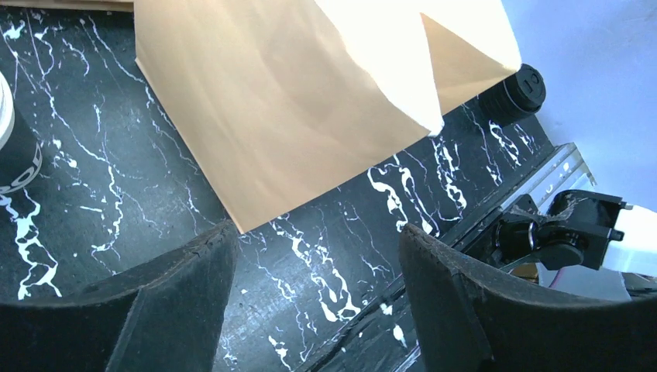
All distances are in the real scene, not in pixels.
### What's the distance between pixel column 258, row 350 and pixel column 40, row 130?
28.7 cm

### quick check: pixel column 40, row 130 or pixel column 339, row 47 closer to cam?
pixel column 339, row 47

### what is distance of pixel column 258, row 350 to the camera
33.2 cm

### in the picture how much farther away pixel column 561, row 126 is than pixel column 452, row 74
47.1 cm

